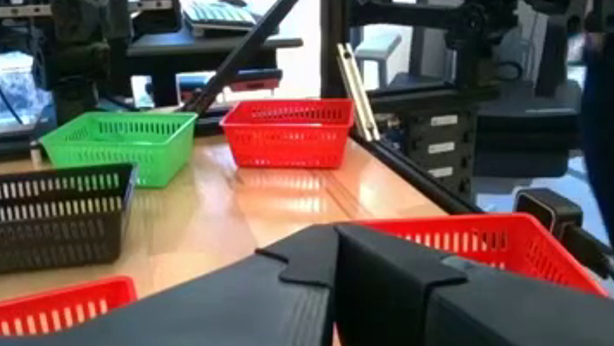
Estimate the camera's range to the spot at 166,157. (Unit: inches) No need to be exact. 24
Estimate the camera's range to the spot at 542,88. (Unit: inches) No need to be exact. 52
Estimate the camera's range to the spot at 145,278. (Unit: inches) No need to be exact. 18
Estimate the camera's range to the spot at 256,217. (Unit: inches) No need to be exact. 21
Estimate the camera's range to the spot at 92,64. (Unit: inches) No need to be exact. 27
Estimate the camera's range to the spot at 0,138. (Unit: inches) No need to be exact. 28
